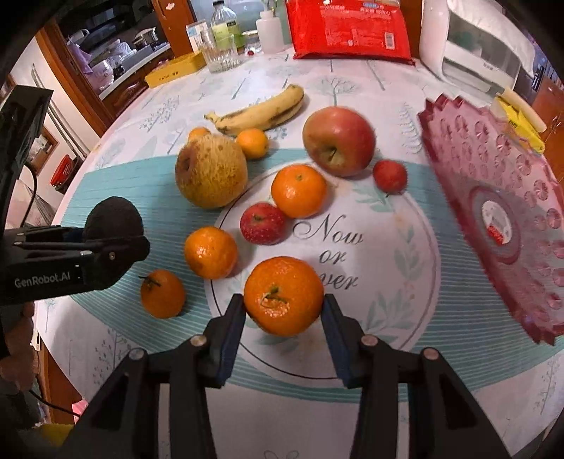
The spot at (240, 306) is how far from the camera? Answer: Around 109 mm.
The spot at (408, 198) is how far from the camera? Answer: Around 179 mm.
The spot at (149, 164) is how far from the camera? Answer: Around 253 mm.
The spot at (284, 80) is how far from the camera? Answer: Around 301 mm.
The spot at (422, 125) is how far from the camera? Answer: Around 128 mm.
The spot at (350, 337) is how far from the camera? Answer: Around 81 mm.
